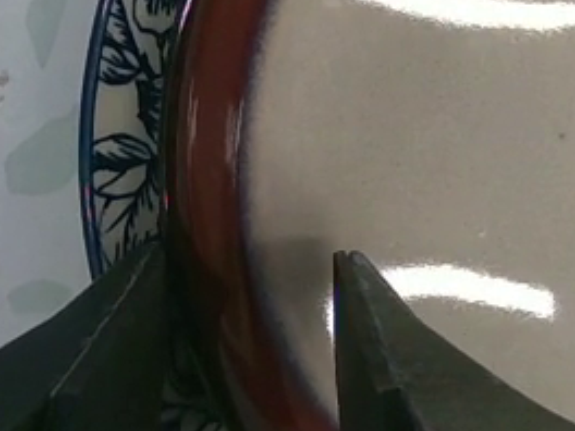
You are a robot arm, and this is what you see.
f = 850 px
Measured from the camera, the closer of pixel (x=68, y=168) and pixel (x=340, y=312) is pixel (x=340, y=312).
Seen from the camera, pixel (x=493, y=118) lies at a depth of 0.161 m.
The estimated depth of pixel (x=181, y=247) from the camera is 0.147 m.
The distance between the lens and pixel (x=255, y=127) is 0.153 m.
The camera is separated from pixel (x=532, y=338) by 0.173 m.
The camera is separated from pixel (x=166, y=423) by 0.154 m.
